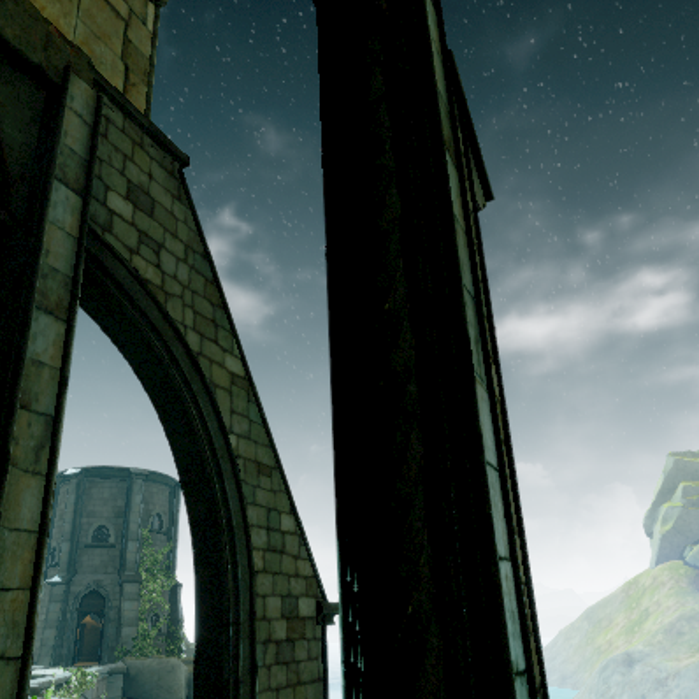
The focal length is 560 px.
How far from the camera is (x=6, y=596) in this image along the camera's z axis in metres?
4.14

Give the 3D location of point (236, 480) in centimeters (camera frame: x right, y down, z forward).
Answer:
(-154, 180, 731)

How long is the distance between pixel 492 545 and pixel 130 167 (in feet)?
21.5

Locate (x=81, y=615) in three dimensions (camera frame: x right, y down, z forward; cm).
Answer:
(-1318, 1310, 2517)

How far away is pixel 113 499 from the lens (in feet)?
92.2

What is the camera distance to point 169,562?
95.8 ft

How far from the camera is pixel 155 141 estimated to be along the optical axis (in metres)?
7.78

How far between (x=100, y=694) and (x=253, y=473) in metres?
19.3

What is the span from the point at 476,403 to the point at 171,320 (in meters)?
5.19

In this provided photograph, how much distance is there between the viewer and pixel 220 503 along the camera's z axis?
7.02 m

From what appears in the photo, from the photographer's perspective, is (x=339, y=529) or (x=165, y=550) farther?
(x=165, y=550)

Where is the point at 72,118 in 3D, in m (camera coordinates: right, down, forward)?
(-3.06, -2.46, 6.47)

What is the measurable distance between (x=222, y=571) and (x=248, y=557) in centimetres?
44

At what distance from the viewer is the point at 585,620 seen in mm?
63896

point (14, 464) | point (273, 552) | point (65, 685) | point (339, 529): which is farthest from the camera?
point (65, 685)

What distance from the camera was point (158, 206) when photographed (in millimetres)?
7451

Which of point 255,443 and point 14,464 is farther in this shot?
point 255,443

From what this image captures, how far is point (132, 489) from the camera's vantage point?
1116 inches

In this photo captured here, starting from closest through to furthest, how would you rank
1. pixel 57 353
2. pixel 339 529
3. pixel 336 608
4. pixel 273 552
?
pixel 339 529, pixel 57 353, pixel 273 552, pixel 336 608

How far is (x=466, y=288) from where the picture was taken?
3284 millimetres

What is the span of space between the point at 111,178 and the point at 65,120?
71cm

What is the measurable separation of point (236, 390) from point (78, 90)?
155 inches

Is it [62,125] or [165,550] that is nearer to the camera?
[62,125]
